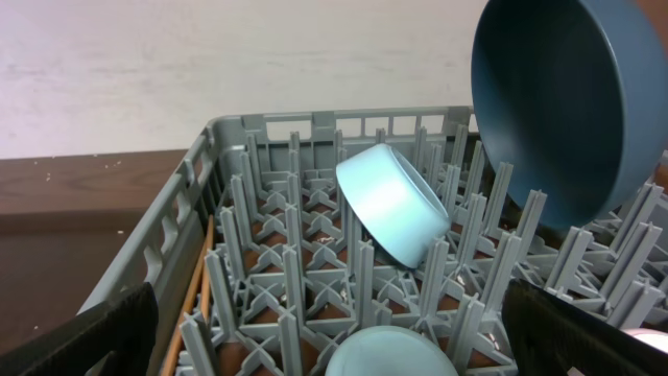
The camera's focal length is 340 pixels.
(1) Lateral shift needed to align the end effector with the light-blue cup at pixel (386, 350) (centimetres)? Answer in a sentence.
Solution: Relative to the jaws, the side-to-side position of the light-blue cup at pixel (386, 350) is 2.4 centimetres to the right.
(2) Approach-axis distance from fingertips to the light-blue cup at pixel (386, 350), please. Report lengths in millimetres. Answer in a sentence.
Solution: The light-blue cup at pixel (386, 350) lies ahead of the gripper tips, along the gripper axis, by 33 millimetres.
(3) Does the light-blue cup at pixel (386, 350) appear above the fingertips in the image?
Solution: No.
